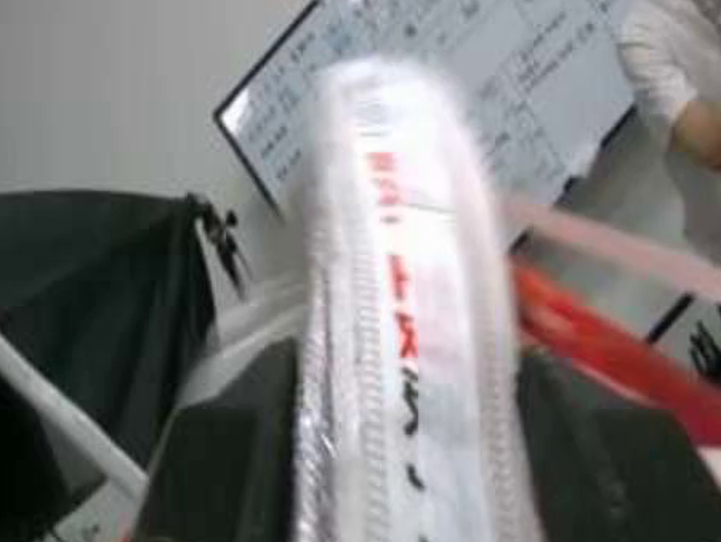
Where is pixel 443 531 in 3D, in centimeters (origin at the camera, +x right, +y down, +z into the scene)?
(1.2, 2.8, 11.0)

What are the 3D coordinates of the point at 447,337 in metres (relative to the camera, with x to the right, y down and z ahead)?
(0.014, 0.008, 0.127)

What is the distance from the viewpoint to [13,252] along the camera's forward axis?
47.67 inches

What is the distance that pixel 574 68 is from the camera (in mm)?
2577

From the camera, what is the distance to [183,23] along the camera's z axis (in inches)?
101.19

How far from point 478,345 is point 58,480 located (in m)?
1.220

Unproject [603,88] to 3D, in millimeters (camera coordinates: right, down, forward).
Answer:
(784, -435, 2583)

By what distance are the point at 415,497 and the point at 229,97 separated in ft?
8.060

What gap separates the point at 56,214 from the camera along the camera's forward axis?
127.8 centimetres

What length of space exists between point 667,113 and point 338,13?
1.215 m

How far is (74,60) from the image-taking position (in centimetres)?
254.0

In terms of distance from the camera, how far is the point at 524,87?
8.394 feet

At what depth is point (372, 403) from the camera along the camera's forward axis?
0.121 meters

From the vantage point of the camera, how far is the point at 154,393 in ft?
4.063

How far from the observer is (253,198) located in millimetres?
2569

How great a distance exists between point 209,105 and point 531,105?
3.405 feet
